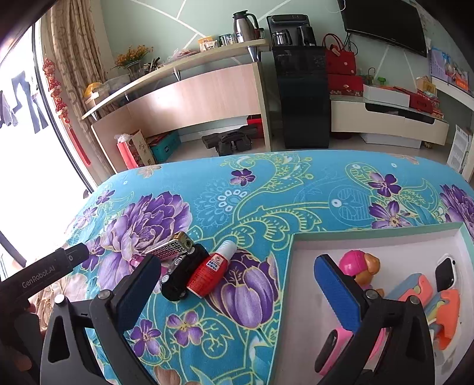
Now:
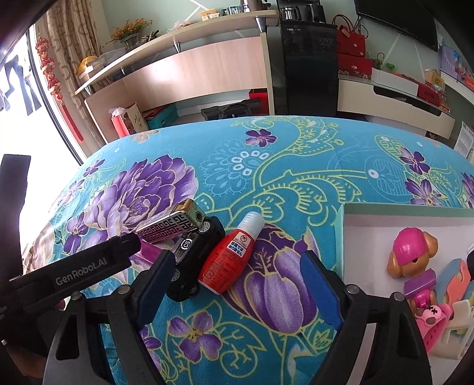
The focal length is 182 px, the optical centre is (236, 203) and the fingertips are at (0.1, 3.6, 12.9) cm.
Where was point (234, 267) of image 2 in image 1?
[211, 278]
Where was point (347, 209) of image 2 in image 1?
[298, 238]
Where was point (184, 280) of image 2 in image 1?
[176, 286]
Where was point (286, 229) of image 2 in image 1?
[254, 253]
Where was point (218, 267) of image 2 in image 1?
[201, 278]
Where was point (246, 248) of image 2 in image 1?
[219, 265]
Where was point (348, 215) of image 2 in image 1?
[301, 242]
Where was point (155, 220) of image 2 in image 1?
[159, 245]
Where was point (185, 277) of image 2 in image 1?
[176, 285]
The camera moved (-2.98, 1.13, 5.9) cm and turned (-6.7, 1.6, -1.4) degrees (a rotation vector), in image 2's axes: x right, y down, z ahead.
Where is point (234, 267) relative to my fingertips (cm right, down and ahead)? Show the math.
Same point in image 1: (211, 278)
Lens distortion: small
Without the rotation = (211, 278) rotated by (6.7, -1.6, 1.4) degrees = (205, 254)
Parallax in x = 205 - 234 = -29 px
Pixels from centre = 205 - 236 = -31 px
Depth = (focal length * move right - pixels from centre * move ahead) / parallax = (182 * (-2.98) - (-31) * 5.9) / (-29) = (-542.36 - (-182.9)) / (-29) = -359.46 / (-29) = 12.4 cm
Right of the camera = (x - centre x) * depth / focal length = (234 - 236) * 12.4 / 182 = -0.1 cm
Down from the camera = (y - centre y) * depth / focal length = (267 - 203) * 12.4 / 182 = 4.4 cm
Offset = (right, down, depth) - fingertips = (-0.1, 4.4, 12.4) - (0.1, 3.6, 12.9) = (-0.2, 0.8, -0.5) cm
Between the fingers? yes
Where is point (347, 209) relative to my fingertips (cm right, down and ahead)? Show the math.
Same point in image 1: (298, 238)
Lens distortion: too large to triangulate
Depth by eye: about 12.6 cm
Right of the camera: about 8.9 cm
Down from the camera: about 0.5 cm
Offset = (right, down, depth) - fingertips = (8.9, 0.5, 12.6) - (0.1, 3.6, 12.9) = (8.8, -3.1, -0.3) cm
Between the fingers? no
